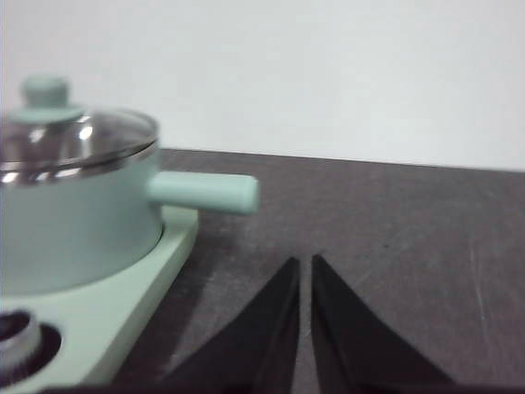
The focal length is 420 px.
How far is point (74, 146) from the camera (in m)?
0.332
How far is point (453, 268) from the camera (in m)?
0.438
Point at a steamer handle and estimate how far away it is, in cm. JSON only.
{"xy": [203, 192], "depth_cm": 31.7}
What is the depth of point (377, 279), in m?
0.412
